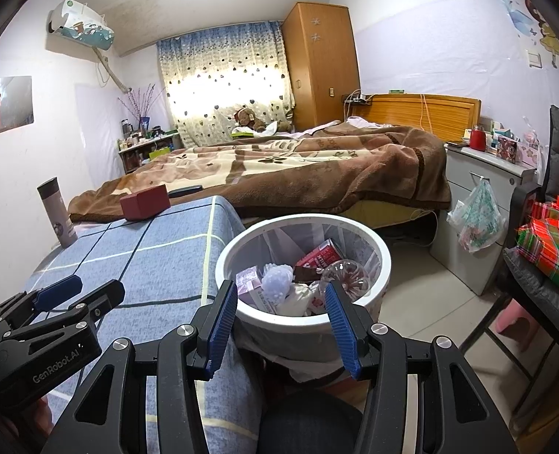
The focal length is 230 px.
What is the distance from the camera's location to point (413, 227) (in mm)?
1094

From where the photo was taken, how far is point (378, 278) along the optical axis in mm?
243

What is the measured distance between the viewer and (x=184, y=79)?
2.147 m

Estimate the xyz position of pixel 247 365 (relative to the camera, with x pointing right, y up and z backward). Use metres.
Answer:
(-0.040, -0.173, -0.244)

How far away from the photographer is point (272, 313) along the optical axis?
27.3cm

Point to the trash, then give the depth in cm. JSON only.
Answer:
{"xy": [303, 280], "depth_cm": 31.3}

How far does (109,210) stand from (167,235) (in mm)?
537

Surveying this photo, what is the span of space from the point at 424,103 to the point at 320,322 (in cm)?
156.3

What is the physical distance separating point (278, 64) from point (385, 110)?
1.532 metres

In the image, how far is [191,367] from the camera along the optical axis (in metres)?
0.062

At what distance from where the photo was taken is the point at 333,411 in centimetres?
21.4

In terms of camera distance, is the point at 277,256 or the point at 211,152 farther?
the point at 211,152

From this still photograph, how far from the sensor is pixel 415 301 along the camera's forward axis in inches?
30.01

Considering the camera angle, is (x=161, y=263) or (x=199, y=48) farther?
(x=199, y=48)

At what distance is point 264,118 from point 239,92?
464 mm

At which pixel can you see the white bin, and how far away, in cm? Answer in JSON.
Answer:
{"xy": [376, 251], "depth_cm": 30.3}

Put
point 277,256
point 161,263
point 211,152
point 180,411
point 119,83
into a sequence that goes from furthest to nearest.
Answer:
point 119,83 → point 211,152 → point 277,256 → point 161,263 → point 180,411

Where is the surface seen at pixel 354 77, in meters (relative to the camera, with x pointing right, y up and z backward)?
(0.759, 1.516, -1.857)

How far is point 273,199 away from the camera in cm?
73.6
